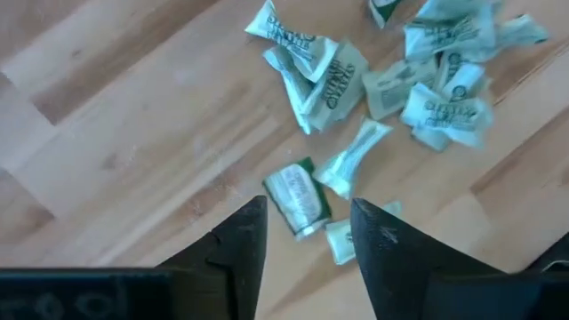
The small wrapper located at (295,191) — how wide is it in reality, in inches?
1.3 in
